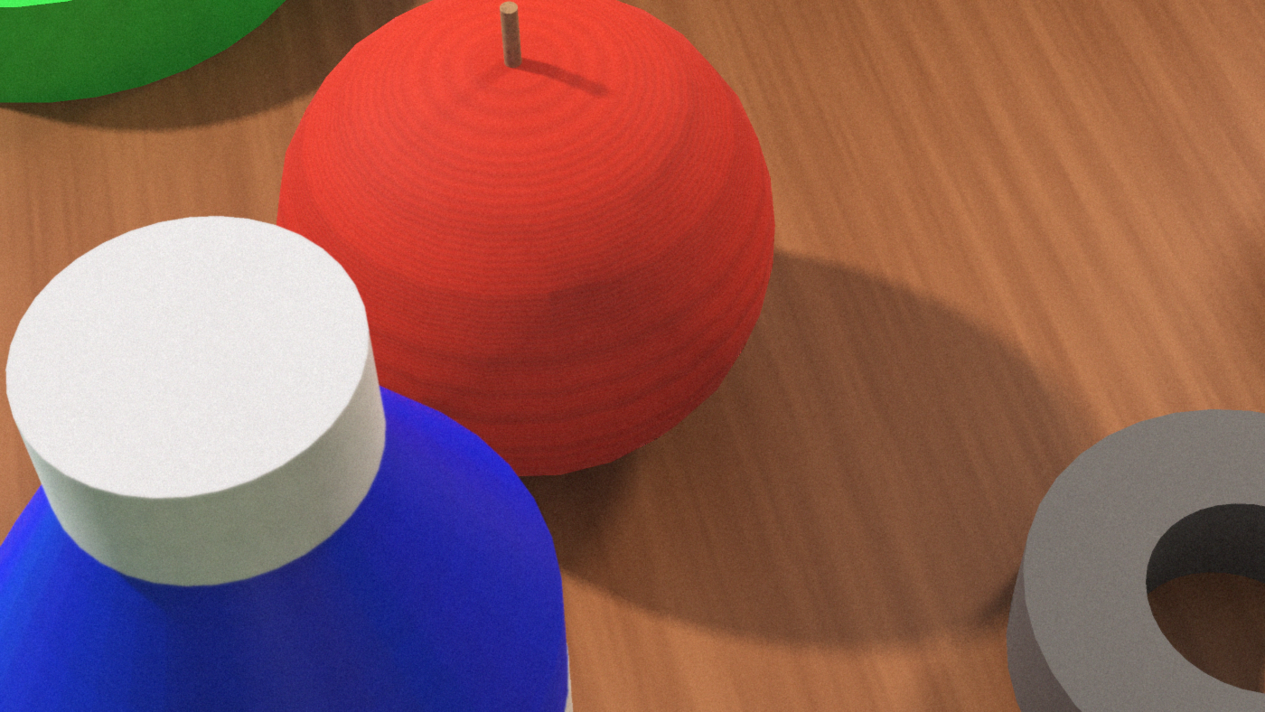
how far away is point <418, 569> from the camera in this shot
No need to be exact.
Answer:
18 centimetres
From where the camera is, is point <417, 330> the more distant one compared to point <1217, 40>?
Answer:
no
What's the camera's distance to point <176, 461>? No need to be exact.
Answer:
16 centimetres
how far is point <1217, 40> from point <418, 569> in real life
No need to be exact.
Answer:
26 centimetres
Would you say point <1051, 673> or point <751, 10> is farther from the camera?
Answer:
point <751, 10>
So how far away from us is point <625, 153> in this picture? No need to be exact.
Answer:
28 centimetres
